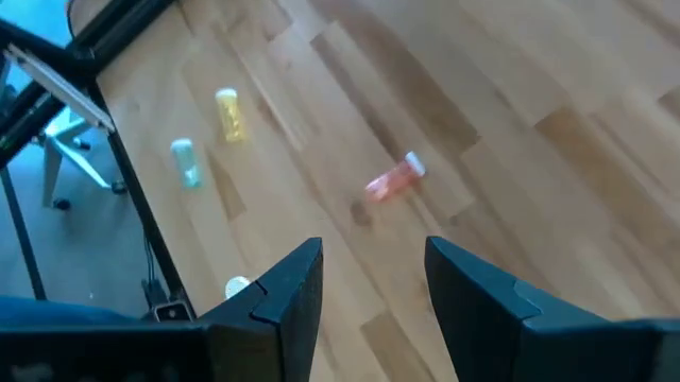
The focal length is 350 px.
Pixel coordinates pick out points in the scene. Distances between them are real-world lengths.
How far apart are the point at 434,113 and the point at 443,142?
35 millimetres

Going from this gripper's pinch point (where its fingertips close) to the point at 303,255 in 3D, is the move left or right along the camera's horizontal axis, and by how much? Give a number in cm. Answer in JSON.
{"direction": "left", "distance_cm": 2.2}

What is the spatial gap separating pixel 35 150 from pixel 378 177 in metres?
2.275

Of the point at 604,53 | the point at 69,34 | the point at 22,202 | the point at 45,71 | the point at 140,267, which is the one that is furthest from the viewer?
the point at 22,202

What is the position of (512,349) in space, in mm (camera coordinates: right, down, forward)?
(30, 28, 62)

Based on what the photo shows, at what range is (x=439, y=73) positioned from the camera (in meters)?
0.378

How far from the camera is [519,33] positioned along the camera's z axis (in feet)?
1.169

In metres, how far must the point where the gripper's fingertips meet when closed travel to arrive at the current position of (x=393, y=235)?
0.265

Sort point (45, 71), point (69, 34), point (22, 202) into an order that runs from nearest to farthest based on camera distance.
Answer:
point (45, 71)
point (69, 34)
point (22, 202)

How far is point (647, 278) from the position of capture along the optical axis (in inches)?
11.63

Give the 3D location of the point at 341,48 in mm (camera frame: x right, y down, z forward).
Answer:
(-7, -177, 421)

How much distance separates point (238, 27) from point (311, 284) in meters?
0.491

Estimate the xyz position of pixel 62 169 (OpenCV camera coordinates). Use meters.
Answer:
(-1.476, -0.119, 1.761)

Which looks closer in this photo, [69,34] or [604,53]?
[604,53]

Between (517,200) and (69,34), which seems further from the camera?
(69,34)

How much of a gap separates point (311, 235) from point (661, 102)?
1.189 feet

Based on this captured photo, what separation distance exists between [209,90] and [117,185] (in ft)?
4.682

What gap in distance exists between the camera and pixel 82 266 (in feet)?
5.343

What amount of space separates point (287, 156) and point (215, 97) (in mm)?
149

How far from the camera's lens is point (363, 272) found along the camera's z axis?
1.227 feet

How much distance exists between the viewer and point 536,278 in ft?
1.057

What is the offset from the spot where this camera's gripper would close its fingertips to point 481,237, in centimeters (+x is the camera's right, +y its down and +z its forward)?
(12.3, 2.6, 23.3)

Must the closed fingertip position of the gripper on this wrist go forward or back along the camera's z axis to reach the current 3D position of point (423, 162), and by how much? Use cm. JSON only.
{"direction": "forward", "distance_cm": 26.1}

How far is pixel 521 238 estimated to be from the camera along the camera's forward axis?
1.084 feet

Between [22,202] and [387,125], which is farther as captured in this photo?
[22,202]

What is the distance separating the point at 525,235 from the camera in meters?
0.330

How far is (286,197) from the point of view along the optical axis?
0.417 meters
